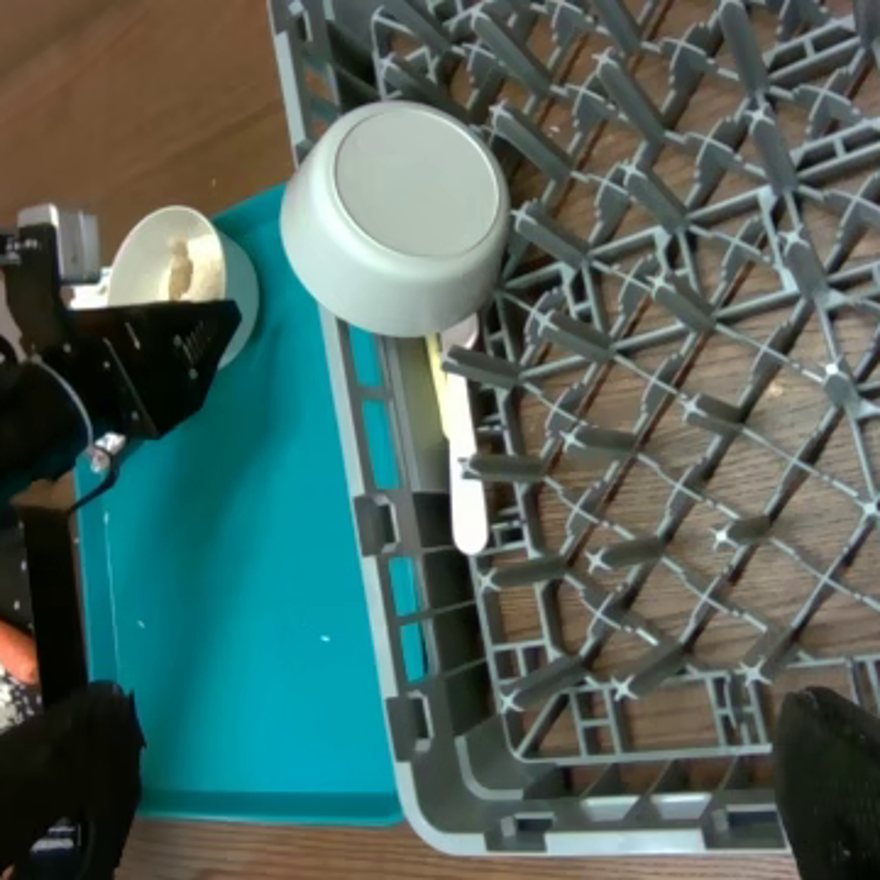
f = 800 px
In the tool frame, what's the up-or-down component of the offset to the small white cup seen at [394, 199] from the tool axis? up 2cm
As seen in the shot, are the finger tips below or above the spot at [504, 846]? above
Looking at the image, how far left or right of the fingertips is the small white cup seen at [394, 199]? left 3cm
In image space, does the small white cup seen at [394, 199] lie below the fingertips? no
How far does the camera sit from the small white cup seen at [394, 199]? roughly 37cm
